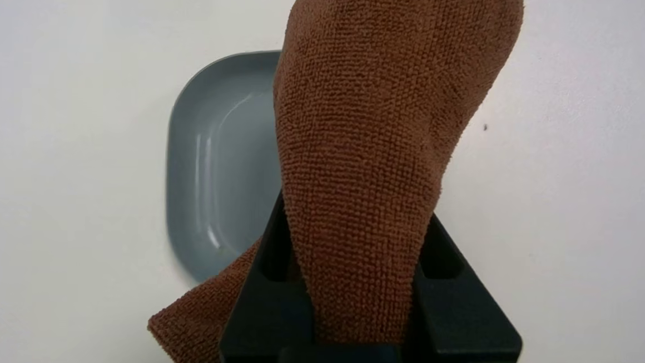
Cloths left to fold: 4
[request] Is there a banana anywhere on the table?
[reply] No, there is no banana in view.
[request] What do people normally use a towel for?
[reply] A towel is normally used for drying or wiping things.
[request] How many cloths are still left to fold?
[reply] 4 cloths
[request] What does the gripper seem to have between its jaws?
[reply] It is holding a brown cloth that looks like a towel.
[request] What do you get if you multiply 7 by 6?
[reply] 42
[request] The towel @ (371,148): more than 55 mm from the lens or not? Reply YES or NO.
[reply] YES
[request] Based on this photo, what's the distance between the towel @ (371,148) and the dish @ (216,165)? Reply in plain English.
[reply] Estimated: 164 mm.
